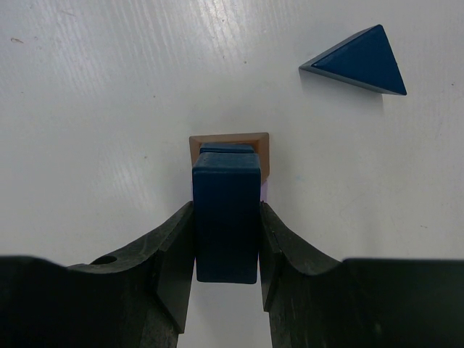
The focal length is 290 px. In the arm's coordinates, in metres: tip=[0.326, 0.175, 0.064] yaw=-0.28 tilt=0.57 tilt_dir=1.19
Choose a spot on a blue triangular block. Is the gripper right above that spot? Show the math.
Blue triangular block: at (361, 61)
Where the gripper would land: (227, 208)
Offset right in the picture ≈ 0.071 m
Offset up in the picture ≈ 0.075 m
Picture right, in the arm's axes = (cos(yaw), sin(yaw)) = (cos(-0.28), sin(-0.28)) = (0.961, -0.276)
Picture up, in the arm's axes = (-sin(yaw), cos(yaw)) = (0.276, 0.961)
Move = offset right × picture right + offset up × picture up = 0.071 × (0.961, -0.276) + 0.075 × (0.276, 0.961) = (0.089, 0.052) m
New position = tip + move = (0.326, 0.175) + (0.089, 0.052) = (0.415, 0.227) m
Length of the move = √(0.089² + 0.052²) = 0.103 m
Lined up (within 0.02 m)? 0.103 ≥ 0.02, so no
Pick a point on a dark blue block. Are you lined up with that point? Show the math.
Dark blue block: at (226, 177)
Where the gripper would land: (227, 208)
Offset right in the picture ≈ -0.001 m
Offset up in the picture ≈ 0.024 m
Picture right, in the arm's axes = (cos(yaw), sin(yaw)) = (cos(-0.28), sin(-0.28)) = (0.961, -0.276)
Picture up, in the arm's axes = (-sin(yaw), cos(yaw)) = (0.276, 0.961)
Move = offset right × picture right + offset up × picture up = -0.001 × (0.961, -0.276) + 0.024 × (0.276, 0.961) = (0.006, 0.023) m
New position = tip + move = (0.326, 0.175) + (0.006, 0.023) = (0.332, 0.198) m
Length of the move = √(0.006² + 0.023²) = 0.024 m
Lined up (within 0.02 m)? 0.024 ≥ 0.02, so no
